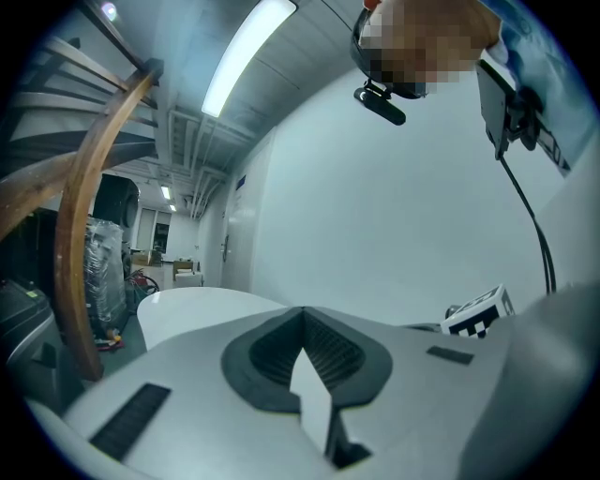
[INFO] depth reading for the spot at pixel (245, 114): 96.9 cm
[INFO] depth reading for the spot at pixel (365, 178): 45.1 cm
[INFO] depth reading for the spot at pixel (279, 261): 71.6 cm
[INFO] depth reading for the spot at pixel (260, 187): 96.0 cm
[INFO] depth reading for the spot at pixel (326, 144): 58.0 cm
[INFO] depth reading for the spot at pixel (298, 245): 63.7 cm
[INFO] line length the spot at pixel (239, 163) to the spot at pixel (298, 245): 134.2 cm
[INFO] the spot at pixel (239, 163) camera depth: 137.6 cm
